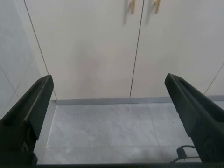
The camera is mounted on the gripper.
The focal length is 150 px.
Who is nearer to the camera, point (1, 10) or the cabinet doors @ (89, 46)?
Point (1, 10).

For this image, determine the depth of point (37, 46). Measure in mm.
576 millimeters.

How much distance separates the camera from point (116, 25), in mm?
557 millimeters.

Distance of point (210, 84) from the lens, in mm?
828 millimeters.

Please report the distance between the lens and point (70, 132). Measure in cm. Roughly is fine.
78 centimeters.

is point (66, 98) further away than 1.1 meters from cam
Nope.

